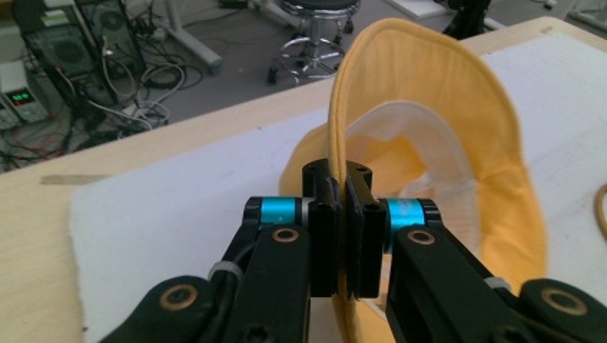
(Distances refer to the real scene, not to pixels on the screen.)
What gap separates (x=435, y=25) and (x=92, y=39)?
1.873 m

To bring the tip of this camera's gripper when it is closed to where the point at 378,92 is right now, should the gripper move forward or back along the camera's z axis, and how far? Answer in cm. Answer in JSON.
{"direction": "forward", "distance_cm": 7.5}

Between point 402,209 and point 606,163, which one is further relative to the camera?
point 606,163

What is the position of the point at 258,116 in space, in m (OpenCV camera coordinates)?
(-0.057, -0.069, 0.389)

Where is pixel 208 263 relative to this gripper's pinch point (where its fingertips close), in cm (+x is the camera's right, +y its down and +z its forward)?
(-8.6, 6.7, 13.5)

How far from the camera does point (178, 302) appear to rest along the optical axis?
0.053m

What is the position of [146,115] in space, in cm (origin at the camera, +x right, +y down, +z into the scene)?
(-64.8, -23.4, 127.7)

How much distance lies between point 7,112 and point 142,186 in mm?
1305

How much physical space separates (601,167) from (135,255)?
48.5cm

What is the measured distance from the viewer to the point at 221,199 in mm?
288

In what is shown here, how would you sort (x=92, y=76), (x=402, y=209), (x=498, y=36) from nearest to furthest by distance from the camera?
(x=402, y=209) → (x=498, y=36) → (x=92, y=76)

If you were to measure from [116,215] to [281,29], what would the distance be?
5.868 feet

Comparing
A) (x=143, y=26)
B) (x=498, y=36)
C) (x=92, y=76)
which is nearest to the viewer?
(x=498, y=36)

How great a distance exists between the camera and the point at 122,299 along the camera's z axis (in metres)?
0.227

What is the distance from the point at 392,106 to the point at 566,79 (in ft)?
1.425

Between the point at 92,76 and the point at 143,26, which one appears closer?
the point at 92,76

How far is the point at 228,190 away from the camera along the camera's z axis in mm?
295

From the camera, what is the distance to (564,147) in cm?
36.3

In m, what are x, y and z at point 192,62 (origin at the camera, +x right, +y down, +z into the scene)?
(-0.558, -0.550, 1.554)

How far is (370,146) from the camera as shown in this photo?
21.6 centimetres

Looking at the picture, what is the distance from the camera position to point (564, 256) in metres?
0.273

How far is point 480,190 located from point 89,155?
0.385 metres

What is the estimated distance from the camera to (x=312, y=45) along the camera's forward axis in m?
1.359

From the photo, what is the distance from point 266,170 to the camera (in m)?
0.313

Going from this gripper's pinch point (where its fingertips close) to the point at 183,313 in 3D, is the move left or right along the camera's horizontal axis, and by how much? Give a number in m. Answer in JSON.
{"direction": "left", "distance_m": 0.029}

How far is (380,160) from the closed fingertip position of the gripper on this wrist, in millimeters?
126

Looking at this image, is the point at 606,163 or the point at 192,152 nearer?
the point at 192,152
